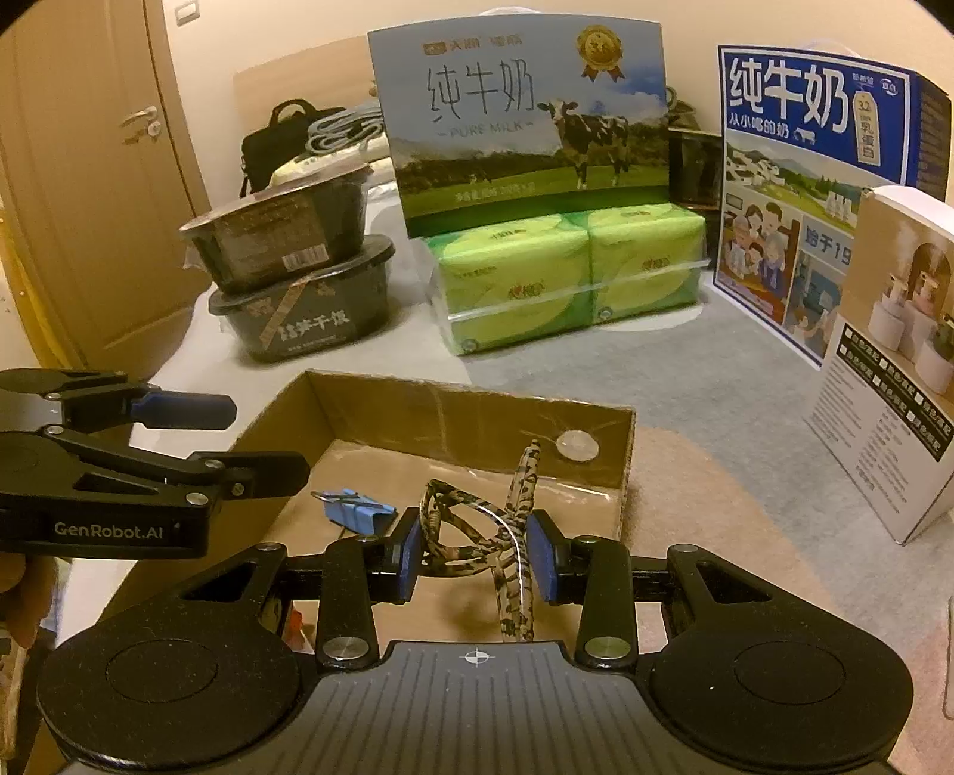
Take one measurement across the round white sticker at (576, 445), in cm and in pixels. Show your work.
Actual span ≈ 2.4 cm
Edge pixels: (556, 445), (598, 445)
Span in pixels = 598 - 556 = 42 px
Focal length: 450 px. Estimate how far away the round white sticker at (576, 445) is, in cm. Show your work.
Distance from the camera = focal length · actual span / span in pixels = 450 · 2.4 / 42 = 25.7 cm
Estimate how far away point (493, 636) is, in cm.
19.7
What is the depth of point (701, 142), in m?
0.37
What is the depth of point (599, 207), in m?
0.39
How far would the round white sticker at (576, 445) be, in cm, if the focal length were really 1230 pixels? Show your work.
Distance from the camera = focal length · actual span / span in pixels = 1230 · 2.4 / 42 = 70.3 cm
